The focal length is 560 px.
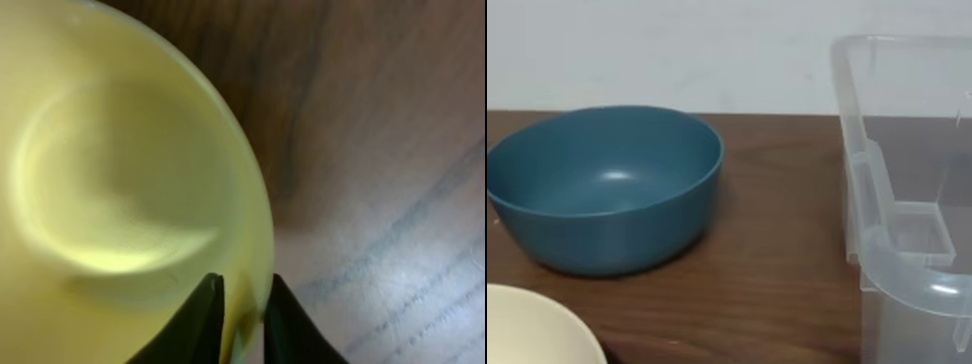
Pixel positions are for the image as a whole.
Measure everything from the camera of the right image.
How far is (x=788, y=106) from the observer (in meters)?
0.606

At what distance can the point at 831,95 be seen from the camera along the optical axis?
596 millimetres

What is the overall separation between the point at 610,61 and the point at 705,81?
0.333ft

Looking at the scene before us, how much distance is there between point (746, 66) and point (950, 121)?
250 mm

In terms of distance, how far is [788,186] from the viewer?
0.475 m

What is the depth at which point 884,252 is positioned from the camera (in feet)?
0.578

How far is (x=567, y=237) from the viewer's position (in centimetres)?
34.3

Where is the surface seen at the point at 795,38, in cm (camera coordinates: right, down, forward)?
(6.7, -14.4, 57.0)

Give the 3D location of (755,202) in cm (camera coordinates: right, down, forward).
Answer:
(2.2, 1.7, 45.7)

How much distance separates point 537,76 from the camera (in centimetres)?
61.9

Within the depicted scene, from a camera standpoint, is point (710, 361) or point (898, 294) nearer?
point (898, 294)

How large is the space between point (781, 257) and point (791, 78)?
0.258 metres

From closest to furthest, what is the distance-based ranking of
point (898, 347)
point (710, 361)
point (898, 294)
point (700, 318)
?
point (898, 294) → point (898, 347) → point (710, 361) → point (700, 318)

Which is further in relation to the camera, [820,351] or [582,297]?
[582,297]

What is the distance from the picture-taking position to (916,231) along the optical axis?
40.0 cm

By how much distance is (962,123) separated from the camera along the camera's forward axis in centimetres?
39.8

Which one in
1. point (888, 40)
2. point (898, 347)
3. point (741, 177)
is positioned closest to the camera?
point (898, 347)

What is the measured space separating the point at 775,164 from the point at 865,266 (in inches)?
13.40

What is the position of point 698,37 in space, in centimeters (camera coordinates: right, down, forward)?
(-3.1, -14.7, 58.0)

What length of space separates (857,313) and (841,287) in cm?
2.4

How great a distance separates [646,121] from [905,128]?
206mm

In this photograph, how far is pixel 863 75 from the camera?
0.385 m

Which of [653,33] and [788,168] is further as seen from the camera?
[653,33]
